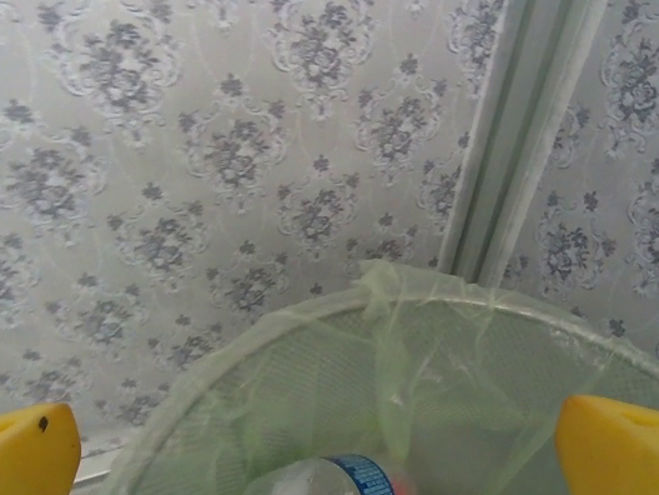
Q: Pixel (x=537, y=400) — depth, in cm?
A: 25.7 centimetres
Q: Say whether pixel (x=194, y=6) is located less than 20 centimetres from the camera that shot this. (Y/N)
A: N
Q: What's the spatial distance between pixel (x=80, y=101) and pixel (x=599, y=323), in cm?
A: 36.2 centimetres
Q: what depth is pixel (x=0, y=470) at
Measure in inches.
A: 2.8 inches
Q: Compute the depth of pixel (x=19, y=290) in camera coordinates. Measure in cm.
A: 32.5 centimetres
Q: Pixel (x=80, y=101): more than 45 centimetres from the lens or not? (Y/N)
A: N
